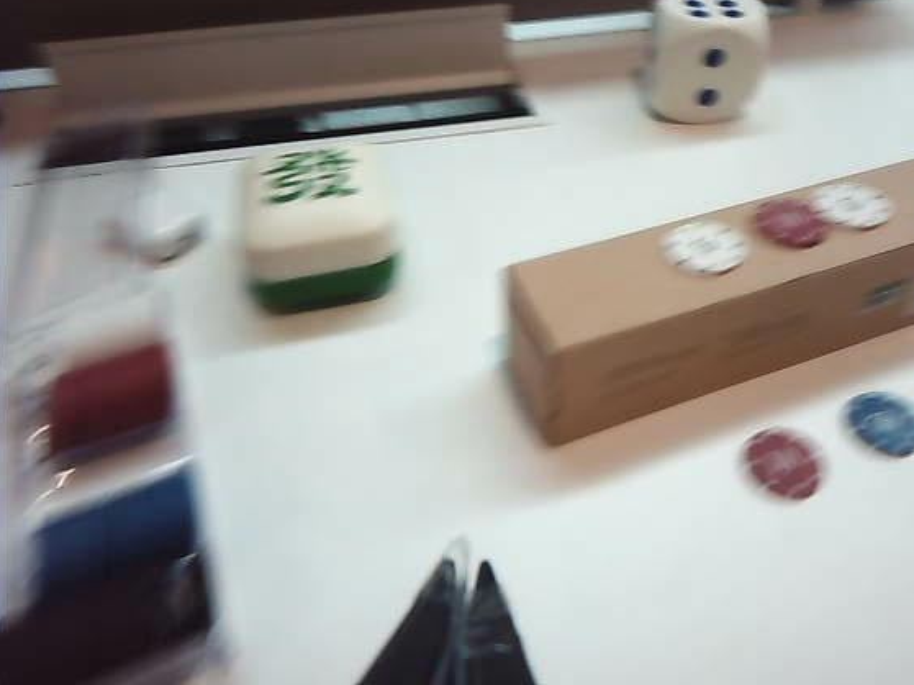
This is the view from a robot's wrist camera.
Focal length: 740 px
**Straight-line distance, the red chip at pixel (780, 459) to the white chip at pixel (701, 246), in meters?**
0.111 m

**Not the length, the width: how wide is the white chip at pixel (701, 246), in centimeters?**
4.2 cm

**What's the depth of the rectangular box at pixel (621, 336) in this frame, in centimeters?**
33.3 cm

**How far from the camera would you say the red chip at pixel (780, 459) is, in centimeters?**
36.2 cm

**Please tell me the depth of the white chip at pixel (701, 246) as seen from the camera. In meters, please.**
0.371 m

